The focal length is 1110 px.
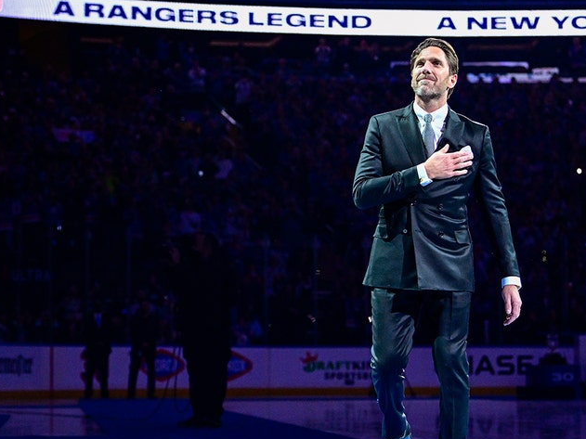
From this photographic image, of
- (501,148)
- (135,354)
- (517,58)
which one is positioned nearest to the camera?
(135,354)

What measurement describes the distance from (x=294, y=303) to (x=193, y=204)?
3854 millimetres

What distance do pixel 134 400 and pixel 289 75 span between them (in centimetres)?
1282

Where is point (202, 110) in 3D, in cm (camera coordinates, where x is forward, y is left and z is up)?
(2638, 214, 258)

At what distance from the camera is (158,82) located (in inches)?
1028

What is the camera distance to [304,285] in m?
19.3

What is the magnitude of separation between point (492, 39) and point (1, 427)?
21761 mm

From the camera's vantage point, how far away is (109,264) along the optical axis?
18406 millimetres

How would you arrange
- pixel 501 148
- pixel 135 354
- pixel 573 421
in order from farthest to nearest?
pixel 501 148 > pixel 135 354 > pixel 573 421

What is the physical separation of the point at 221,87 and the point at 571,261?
10.2 meters

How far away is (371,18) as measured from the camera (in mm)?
27873

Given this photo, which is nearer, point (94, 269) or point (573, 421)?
point (573, 421)

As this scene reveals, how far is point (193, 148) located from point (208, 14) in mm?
4889

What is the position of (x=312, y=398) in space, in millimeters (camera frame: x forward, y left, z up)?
(17691, -311, -2857)

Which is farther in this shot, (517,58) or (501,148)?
(517,58)

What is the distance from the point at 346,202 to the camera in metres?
22.5

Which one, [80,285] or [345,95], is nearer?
[80,285]

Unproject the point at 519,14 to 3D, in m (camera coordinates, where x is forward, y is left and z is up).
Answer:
(27.83, -5.71, 5.17)

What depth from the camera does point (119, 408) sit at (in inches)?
542

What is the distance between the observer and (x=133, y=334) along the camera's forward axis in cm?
1785

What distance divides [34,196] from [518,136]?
10955 mm

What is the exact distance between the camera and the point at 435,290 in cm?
499

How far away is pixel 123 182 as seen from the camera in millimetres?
22099
